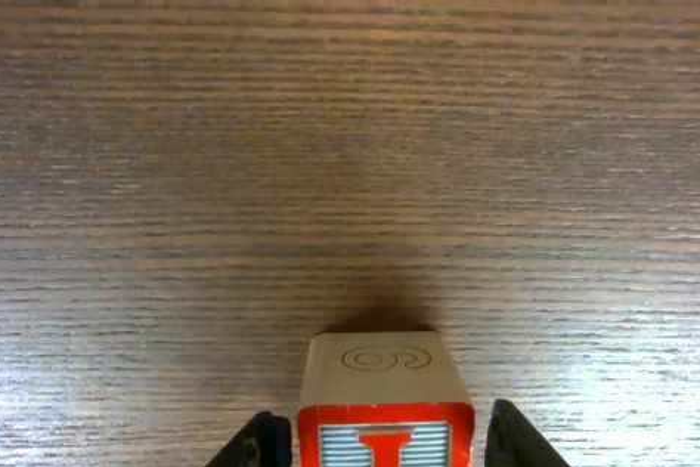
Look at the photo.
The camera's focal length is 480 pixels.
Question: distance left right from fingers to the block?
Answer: right 3mm

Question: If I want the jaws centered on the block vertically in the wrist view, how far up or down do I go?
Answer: up 14mm

